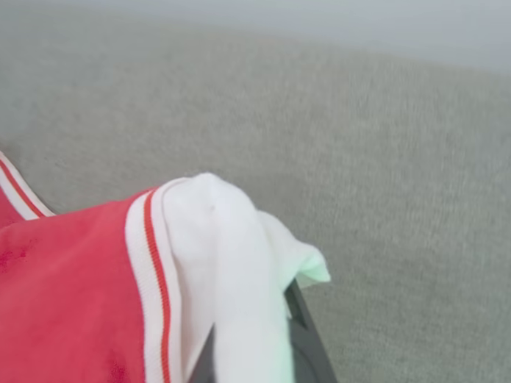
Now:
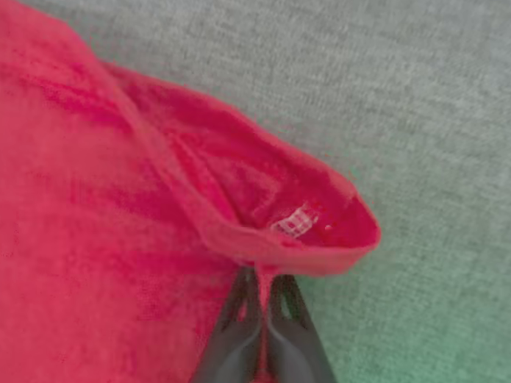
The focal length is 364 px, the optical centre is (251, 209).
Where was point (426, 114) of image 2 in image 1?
[284, 132]
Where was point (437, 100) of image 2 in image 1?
[288, 127]
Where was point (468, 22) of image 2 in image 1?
[299, 102]
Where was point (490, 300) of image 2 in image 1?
[316, 199]
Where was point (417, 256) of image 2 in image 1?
[284, 184]
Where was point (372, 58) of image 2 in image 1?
[262, 115]
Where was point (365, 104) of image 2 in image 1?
[260, 130]
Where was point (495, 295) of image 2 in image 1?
[319, 197]
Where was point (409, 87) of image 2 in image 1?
[277, 124]
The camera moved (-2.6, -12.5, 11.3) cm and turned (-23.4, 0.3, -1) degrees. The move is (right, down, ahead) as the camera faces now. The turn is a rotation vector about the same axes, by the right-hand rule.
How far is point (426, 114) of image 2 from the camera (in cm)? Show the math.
Same point in image 1: (284, 132)
Lens distortion: small
Corrected for the turn = (284, 132) rotated by (23.4, -0.3, 1) degrees = (292, -48)
Disparity in y = -48 - 114 = -162 px
Pixels from centre = -48 - 209 = -257 px
Depth = (focal length * move down - pixels from centre * move ahead) / disparity = (364 * (-12.5) - (-257) * 11.3) / (-162) = (-4550 - (-2904.1)) / (-162) = -1645.9 / (-162) = 10.2 cm
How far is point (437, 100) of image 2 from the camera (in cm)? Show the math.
Same point in image 1: (288, 127)
Lens distortion: small
Corrected for the turn = (288, 127) rotated by (23.4, -0.3, 1) degrees = (297, -55)
Disparity in y = -55 - 100 = -155 px
Pixels from centre = -55 - 209 = -264 px
Depth = (focal length * move down - pixels from centre * move ahead) / disparity = (364 * (-12.5) - (-264) * 11.3) / (-155) = (-4550 - (-2983.2)) / (-155) = -1566.8 / (-155) = 10.1 cm
